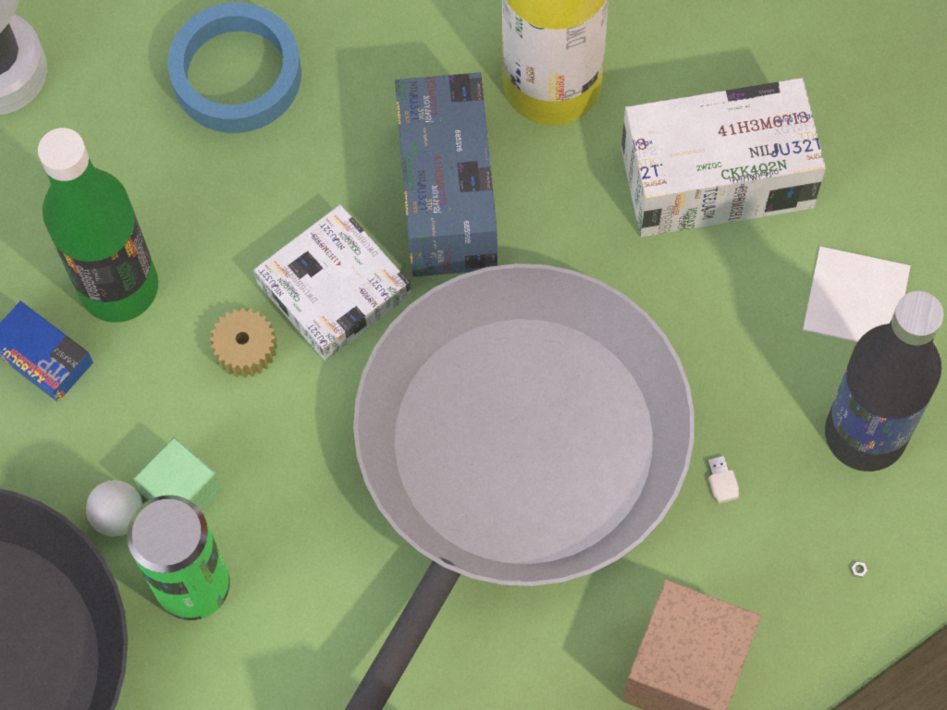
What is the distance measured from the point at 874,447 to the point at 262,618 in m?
0.44

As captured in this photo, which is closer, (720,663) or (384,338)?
(720,663)

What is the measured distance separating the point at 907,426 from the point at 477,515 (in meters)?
0.31

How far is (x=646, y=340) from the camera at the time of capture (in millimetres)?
1649

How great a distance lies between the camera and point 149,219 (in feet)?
5.66

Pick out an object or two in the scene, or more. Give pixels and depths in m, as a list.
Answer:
- tile (853, 294): 1.692 m

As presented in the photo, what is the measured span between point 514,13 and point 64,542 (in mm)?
487

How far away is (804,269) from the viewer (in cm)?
170.3

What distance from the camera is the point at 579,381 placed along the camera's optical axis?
1670 millimetres

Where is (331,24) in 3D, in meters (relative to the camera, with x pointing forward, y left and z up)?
(1.782, 0.110, 0.256)

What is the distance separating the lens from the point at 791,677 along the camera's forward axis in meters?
1.59

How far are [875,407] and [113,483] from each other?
1.741 feet

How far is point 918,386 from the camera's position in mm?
1504

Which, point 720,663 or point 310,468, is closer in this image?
point 720,663

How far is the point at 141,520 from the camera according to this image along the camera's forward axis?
4.928 ft

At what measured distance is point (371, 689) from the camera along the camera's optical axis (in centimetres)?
153.1

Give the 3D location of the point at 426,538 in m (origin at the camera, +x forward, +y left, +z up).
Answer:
(1.607, 0.033, -0.128)
